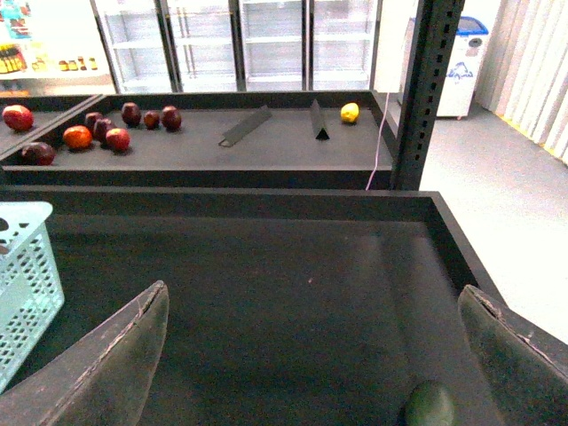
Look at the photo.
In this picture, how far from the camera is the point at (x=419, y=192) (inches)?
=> I'd say 31.7 in.
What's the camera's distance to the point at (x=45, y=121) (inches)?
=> 59.5 in, roughly.
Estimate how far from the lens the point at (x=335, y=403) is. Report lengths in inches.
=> It's roughly 18.4 in from the lens.
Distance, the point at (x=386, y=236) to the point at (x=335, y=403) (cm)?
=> My estimate is 40.6 cm.
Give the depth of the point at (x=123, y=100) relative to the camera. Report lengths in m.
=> The point at (x=123, y=100) sits about 1.563 m away.
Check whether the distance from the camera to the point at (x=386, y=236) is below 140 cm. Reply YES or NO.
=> YES
